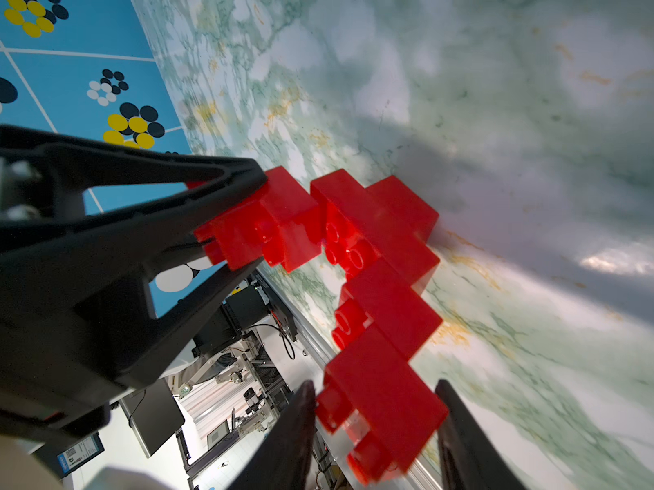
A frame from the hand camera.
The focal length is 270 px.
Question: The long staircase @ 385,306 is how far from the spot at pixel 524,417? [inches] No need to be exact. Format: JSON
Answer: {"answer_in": 4}

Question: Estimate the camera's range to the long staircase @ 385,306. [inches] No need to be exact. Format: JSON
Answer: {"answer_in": 3}

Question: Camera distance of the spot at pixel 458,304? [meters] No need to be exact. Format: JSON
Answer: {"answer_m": 0.13}

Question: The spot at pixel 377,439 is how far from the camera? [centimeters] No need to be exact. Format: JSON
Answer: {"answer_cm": 7}

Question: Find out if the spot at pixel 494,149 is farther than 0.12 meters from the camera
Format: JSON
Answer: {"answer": false}

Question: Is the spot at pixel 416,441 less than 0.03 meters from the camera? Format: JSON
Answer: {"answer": false}

